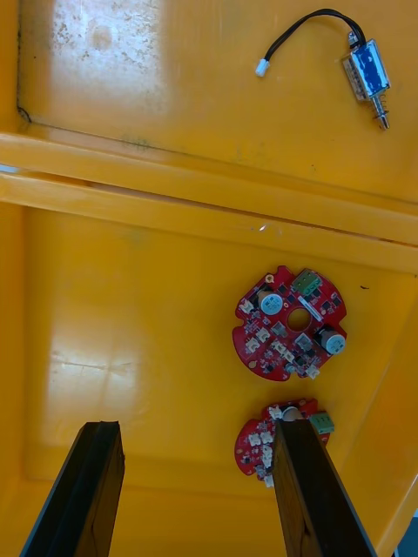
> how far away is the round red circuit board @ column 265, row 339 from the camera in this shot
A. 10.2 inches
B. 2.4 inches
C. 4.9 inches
A. 10.2 inches
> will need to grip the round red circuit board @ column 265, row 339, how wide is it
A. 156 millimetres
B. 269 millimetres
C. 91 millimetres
C. 91 millimetres
